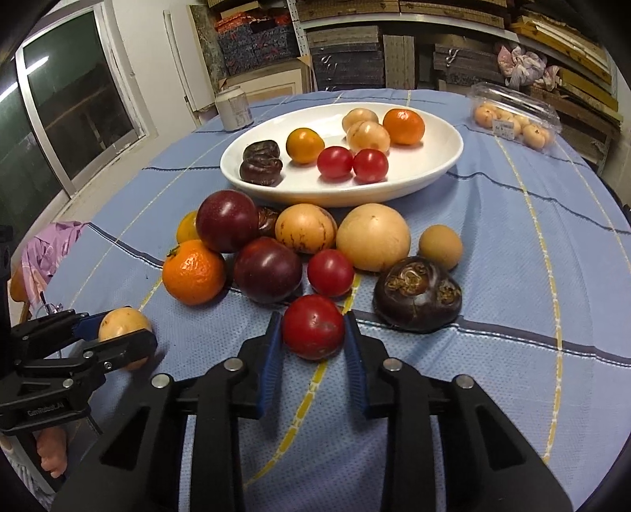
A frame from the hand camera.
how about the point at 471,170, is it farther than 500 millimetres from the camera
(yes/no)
No.
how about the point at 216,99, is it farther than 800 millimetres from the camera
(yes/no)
No.
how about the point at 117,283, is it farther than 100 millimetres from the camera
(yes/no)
Yes.
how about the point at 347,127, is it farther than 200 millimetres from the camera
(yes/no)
Yes.
